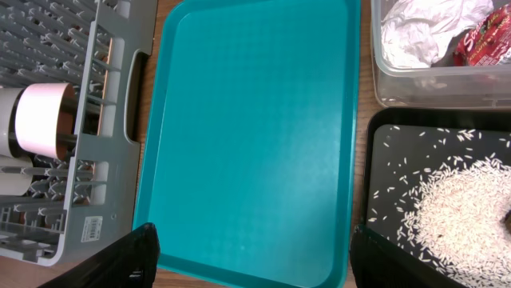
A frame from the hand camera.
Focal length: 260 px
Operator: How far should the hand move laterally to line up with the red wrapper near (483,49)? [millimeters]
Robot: 242 mm right.
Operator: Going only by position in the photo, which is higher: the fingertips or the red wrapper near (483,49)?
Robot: The red wrapper near (483,49).
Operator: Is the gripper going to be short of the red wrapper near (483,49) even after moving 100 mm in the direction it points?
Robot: Yes.
